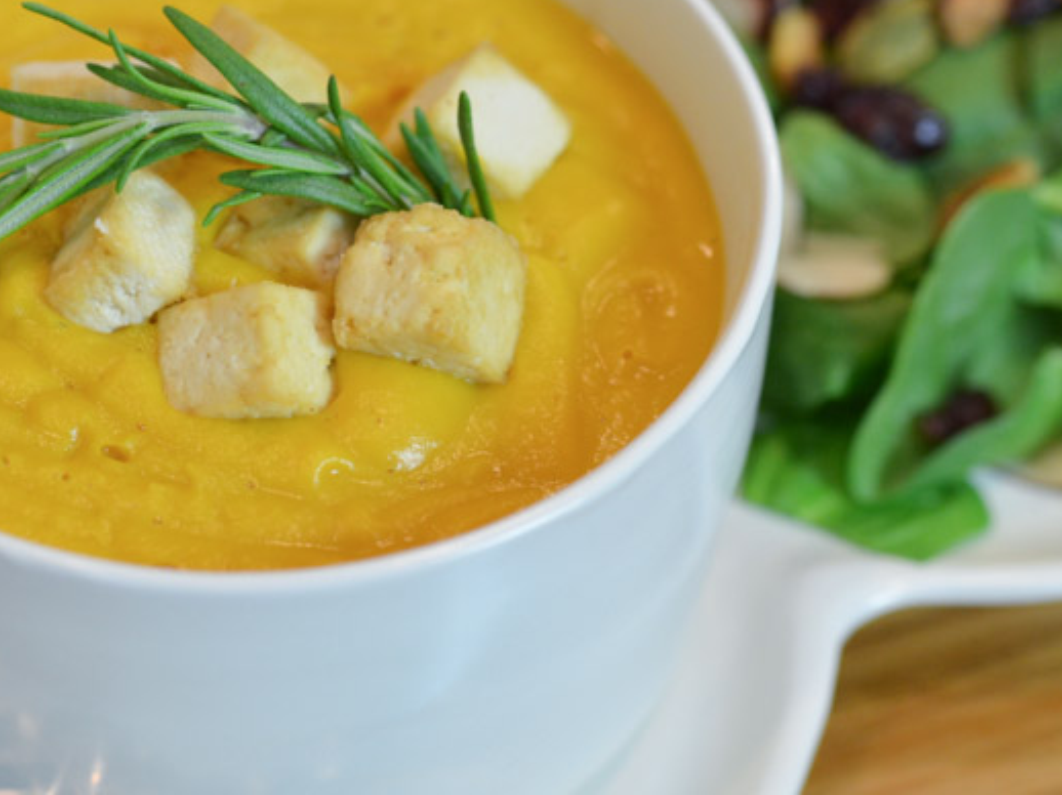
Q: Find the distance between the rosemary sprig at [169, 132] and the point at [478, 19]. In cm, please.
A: 5.9 cm
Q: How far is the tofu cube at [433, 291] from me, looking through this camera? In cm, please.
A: 23.9 cm
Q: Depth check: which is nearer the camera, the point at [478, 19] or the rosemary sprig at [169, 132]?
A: the rosemary sprig at [169, 132]
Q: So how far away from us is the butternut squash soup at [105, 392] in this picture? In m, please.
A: 0.246 m
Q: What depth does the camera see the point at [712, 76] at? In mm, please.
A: 269 mm
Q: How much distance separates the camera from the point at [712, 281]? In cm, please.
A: 26.4 cm
